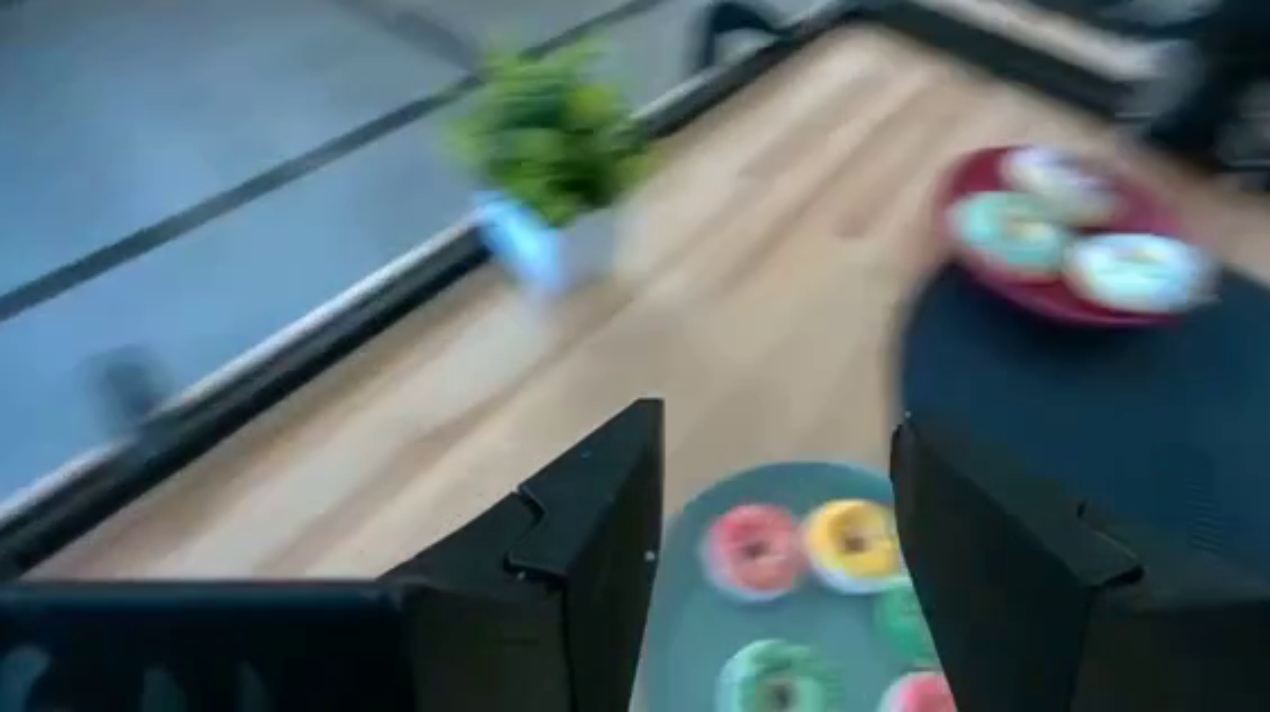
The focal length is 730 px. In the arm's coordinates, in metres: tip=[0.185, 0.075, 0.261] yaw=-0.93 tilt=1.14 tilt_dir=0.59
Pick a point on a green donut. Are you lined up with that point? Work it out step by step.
Green donut: at (776, 679)
Where the gripper would land if lowered vertically: below the image
Offset right in the image ≈ 0.047 m
Offset up in the image ≈ 0.058 m
Image right, in the arm's axes = (cos(yaw), sin(yaw)) = (cos(-0.93), sin(-0.93)) = (0.598, -0.802)
Image up, in the arm's axes = (-sin(yaw), cos(yaw)) = (0.802, 0.598)
Move = offset right × image right + offset up × image up = 0.047 × (0.598, -0.802) + 0.058 × (0.802, 0.598) = (0.075, -0.003) m
New position = tip + move = (0.185, 0.075) + (0.075, -0.003) = (0.260, 0.072) m
Distance to move = √(0.075² + (-0.003)²) = 0.075 m
Lined up (within 0.02 m)? 0.075 ≥ 0.02, so no
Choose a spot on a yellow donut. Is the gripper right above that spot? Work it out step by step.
Yellow donut: at (850, 542)
Where the gripper would land if lowered vertically: below the image
Offset right in the image ≈ 0.085 m
Offset up in the image ≈ 0.120 m
Image right, in the arm's axes = (cos(yaw), sin(yaw)) = (cos(-0.93), sin(-0.93)) = (0.598, -0.802)
Image up, in the arm's axes = (-sin(yaw), cos(yaw)) = (0.802, 0.598)
Move = offset right × image right + offset up × image up = 0.085 × (0.598, -0.802) + 0.120 × (0.802, 0.598) = (0.147, 0.004) m
New position = tip + move = (0.185, 0.075) + (0.147, 0.004) = (0.332, 0.079) m
Distance to move = √(0.147² + 0.004²) = 0.147 m
Lined up (within 0.02 m)? 0.147 ≥ 0.02, so no
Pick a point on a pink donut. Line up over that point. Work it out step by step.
Pink donut: at (751, 555)
Where the gripper would land if lowered vertically: below the image
Offset right in the image ≈ 0.033 m
Offset up in the image ≈ 0.111 m
Image right, in the arm's axes = (cos(yaw), sin(yaw)) = (cos(-0.93), sin(-0.93)) = (0.598, -0.802)
Image up, in the arm's axes = (-sin(yaw), cos(yaw)) = (0.802, 0.598)
Move = offset right × image right + offset up × image up = 0.033 × (0.598, -0.802) + 0.111 × (0.802, 0.598) = (0.109, 0.040) m
New position = tip + move = (0.185, 0.075) + (0.109, 0.040) = (0.294, 0.115) m
Distance to move = √(0.109² + 0.040²) = 0.116 m
Lined up already (within 0.02 m)? 0.116 ≥ 0.02, so no
